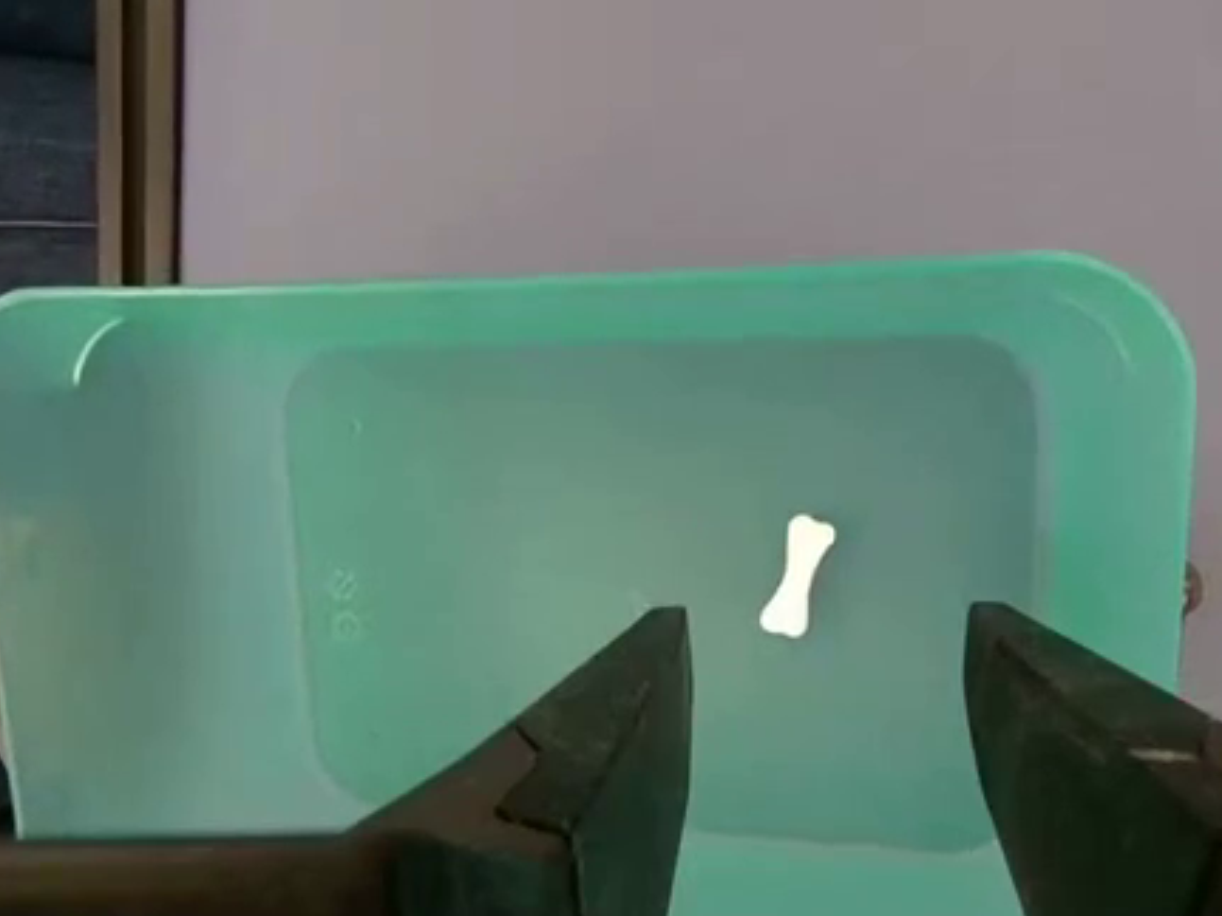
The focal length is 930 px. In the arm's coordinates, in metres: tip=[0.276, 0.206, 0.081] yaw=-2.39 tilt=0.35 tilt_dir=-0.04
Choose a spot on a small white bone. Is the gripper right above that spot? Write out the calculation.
Small white bone: at (809, 534)
Where the gripper would land: (887, 557)
Error right in the picture ≈ -0.016 m
Error up in the picture ≈ 0.004 m
Picture right, in the arm's axes = (cos(yaw), sin(yaw)) = (cos(-2.39), sin(-2.39)) = (-0.731, -0.683)
Picture up, in the arm's axes = (-sin(yaw), cos(yaw)) = (0.683, -0.731)
Move = error right × picture right + error up × picture up = -0.016 × (-0.731, -0.683) + 0.004 × (0.683, -0.731) = (0.014, 0.008) m
Target = tip + move = (0.276, 0.206) + (0.014, 0.008) = (0.290, 0.214) m
Distance to move = √(0.014² + 0.008²) = 0.016 m
Lined up (within 0.02 m)? 0.016 < 0.02, so yes
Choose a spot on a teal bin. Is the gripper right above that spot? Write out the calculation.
Teal bin: at (341, 494)
Where the gripper would land: (887, 557)
Error right in the picture ≈ -0.124 m
Error up in the picture ≈ 0.009 m
Picture right, in the arm's axes = (cos(yaw), sin(yaw)) = (cos(-2.39), sin(-2.39)) = (-0.731, -0.683)
Picture up, in the arm's axes = (-sin(yaw), cos(yaw)) = (0.683, -0.731)
Move = error right × picture right + error up × picture up = -0.124 × (-0.731, -0.683) + 0.009 × (0.683, -0.731) = (0.097, 0.078) m
Target = tip + move = (0.276, 0.206) + (0.097, 0.078) = (0.373, 0.284) m
Distance to move = √(0.097² + 0.078²) = 0.124 m
Lined up (within 0.02 m)? 0.124 ≥ 0.02, so no
